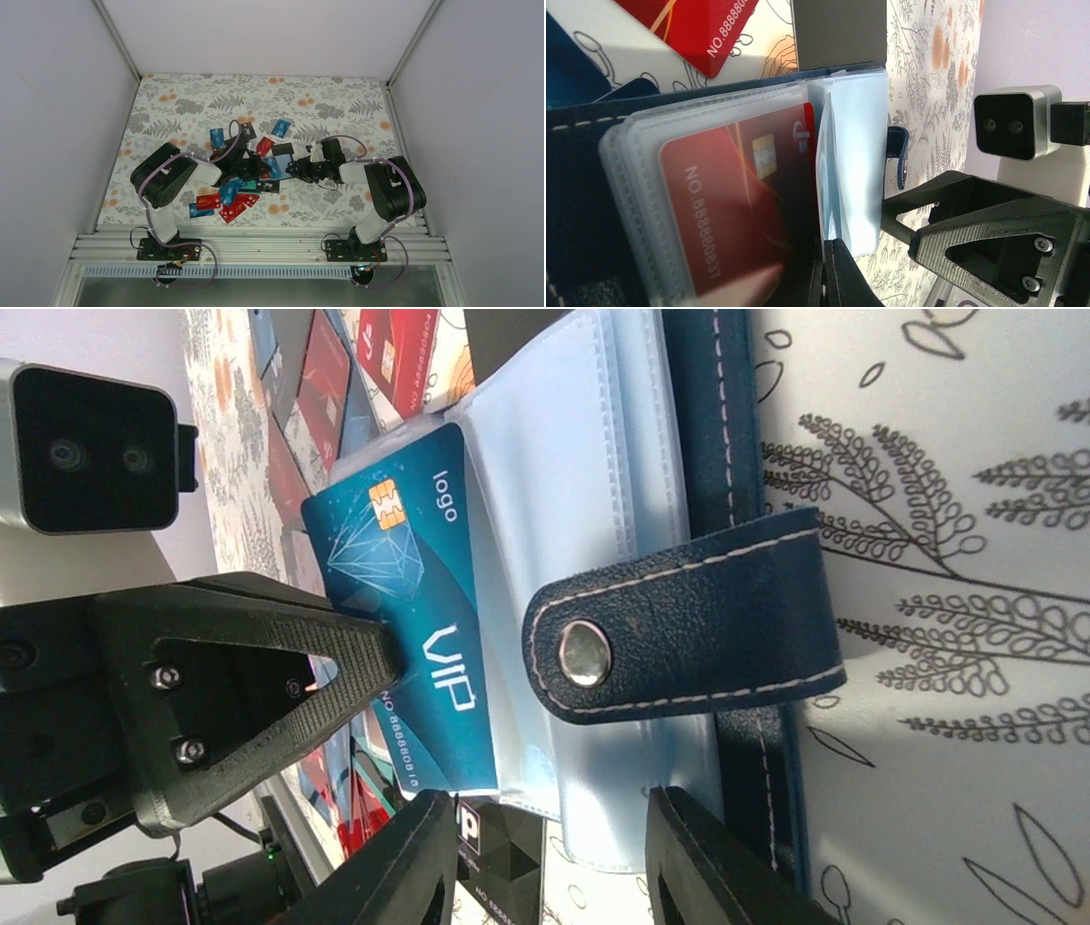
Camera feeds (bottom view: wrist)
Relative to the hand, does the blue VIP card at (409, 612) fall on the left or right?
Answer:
left
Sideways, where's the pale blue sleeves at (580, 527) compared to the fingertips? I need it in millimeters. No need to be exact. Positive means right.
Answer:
3
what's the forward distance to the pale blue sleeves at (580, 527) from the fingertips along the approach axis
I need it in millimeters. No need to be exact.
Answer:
22
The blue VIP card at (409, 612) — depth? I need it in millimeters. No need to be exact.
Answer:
136
